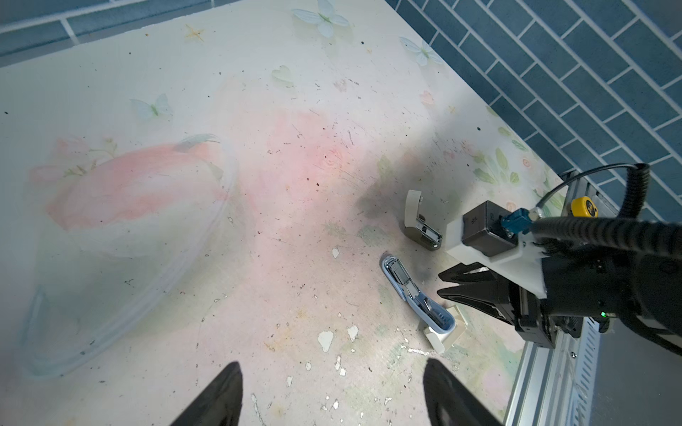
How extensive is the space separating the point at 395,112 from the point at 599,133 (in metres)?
0.48

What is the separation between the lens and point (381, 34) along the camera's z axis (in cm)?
52.0

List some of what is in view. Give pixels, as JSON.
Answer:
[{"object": "white tray", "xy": [444, 338]}]

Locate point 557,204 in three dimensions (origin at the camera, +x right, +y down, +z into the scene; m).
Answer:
(0.490, -0.056, 0.520)

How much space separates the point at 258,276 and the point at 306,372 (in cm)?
11.2

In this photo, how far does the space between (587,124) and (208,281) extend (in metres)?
0.80

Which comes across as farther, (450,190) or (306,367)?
(450,190)

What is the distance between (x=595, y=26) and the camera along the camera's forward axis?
44.5cm

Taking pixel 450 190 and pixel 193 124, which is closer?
pixel 193 124

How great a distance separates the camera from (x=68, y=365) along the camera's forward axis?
0.20m

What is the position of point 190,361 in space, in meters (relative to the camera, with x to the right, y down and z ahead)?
(-0.137, 0.117, 0.233)

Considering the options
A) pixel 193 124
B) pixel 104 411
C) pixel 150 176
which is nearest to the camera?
pixel 104 411

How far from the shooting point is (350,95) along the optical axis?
42.6cm

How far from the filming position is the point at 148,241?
0.26m

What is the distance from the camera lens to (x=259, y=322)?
10.34 inches

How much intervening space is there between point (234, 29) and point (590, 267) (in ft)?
1.76

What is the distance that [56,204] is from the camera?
241 millimetres

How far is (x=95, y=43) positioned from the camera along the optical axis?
0.31 m
